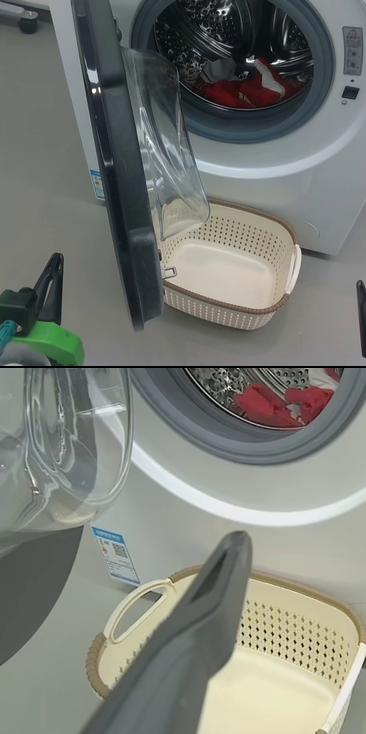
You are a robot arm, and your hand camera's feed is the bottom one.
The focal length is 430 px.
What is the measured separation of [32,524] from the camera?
1.117 ft

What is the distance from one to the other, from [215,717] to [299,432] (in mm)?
371

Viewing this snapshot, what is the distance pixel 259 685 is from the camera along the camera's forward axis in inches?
23.13

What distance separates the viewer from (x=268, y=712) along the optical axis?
552 mm

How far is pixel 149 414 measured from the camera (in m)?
0.556

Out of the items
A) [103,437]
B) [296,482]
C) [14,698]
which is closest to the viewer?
[103,437]

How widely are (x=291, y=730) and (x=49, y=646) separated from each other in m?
0.400

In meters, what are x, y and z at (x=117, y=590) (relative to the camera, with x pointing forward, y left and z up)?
(0.823, 0.110, -0.069)

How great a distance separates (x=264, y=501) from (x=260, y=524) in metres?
0.029

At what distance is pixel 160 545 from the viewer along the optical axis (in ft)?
2.144

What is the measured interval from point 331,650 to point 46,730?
0.371 meters

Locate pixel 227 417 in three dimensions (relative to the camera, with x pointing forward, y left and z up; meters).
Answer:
(0.542, -0.053, 0.168)

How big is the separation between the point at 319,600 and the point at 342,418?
0.226 m

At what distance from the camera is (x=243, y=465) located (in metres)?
0.507

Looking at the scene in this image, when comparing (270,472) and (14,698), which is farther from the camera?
(14,698)

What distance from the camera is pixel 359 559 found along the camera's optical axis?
46.0 cm

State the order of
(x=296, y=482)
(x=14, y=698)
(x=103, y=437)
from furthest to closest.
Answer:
(x=14, y=698) → (x=296, y=482) → (x=103, y=437)

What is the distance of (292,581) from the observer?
538 mm

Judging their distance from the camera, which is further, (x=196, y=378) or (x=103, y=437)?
(x=196, y=378)

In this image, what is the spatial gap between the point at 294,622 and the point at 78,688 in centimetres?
31.1

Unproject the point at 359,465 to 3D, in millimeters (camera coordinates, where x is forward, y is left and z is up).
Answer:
(414, -177, 90)

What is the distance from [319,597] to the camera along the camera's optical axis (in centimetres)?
51.3

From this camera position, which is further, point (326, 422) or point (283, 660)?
point (283, 660)
